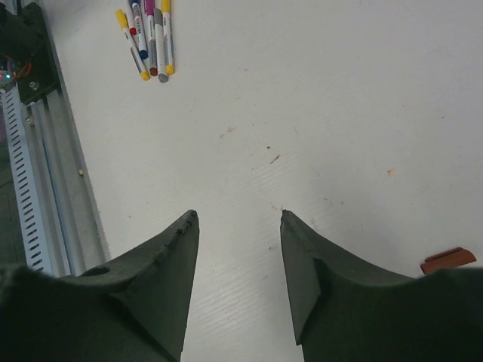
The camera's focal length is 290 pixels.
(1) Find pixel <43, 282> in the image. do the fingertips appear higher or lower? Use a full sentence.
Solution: In the image, the fingertips appear higher than pixel <43, 282>.
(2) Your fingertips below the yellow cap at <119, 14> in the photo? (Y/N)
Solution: Y.
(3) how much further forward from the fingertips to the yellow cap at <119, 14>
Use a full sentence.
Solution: In the pointing direction, the distance still to close between the jaws and the yellow cap at <119, 14> is 15.5 in.
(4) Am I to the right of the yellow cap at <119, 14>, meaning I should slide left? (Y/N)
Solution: Y
